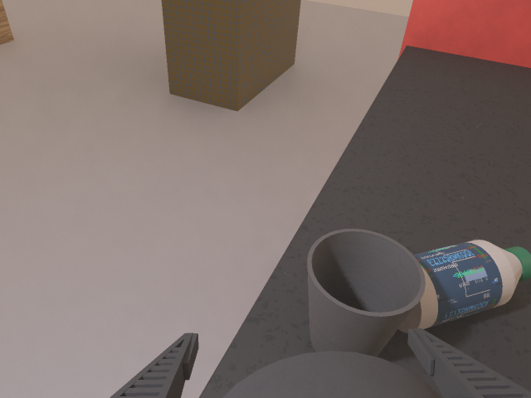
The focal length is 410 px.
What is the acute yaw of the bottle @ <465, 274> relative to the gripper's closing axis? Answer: about 19°
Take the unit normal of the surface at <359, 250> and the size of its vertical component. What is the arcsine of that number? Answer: about 9°
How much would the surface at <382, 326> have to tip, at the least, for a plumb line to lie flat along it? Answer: about 9°
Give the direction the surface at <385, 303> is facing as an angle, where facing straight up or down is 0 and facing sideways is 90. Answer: about 81°
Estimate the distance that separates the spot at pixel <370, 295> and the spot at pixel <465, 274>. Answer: about 74 mm
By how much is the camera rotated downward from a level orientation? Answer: about 38°
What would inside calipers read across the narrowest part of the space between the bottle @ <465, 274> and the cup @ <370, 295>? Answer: about 8 mm
